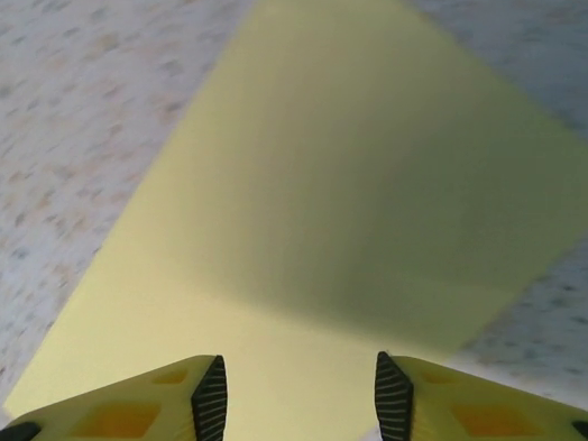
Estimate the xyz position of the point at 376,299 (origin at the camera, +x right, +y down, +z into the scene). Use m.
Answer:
(0.022, 0.021, 0.115)

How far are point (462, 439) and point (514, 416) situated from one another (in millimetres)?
13

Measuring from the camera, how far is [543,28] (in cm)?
9.4

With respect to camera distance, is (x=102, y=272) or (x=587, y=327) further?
(x=102, y=272)

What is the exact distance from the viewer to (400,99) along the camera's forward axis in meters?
0.106

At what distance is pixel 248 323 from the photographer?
128 millimetres

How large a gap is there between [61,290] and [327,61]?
0.114 meters

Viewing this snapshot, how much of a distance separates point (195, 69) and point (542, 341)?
113 mm

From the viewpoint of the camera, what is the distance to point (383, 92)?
4.19 inches

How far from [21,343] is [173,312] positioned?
6.7cm

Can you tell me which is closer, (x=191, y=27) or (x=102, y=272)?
(x=191, y=27)

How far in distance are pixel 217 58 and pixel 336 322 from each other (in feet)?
0.257

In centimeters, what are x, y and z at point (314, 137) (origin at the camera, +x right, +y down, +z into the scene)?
(0.5, -2.1, 11.3)

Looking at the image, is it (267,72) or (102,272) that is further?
(102,272)

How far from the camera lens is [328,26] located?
10.8cm

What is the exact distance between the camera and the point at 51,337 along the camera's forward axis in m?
0.153

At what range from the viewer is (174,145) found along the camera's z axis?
12.6cm

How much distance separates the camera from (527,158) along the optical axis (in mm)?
99

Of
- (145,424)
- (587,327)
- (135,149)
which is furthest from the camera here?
(135,149)

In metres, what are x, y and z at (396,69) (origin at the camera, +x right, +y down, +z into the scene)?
(0.025, -0.036, 0.105)

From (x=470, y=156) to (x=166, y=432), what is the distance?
85mm

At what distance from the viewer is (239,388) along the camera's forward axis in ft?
0.436

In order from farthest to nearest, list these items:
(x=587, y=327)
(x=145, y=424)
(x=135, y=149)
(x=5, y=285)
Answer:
1. (x=5, y=285)
2. (x=135, y=149)
3. (x=587, y=327)
4. (x=145, y=424)
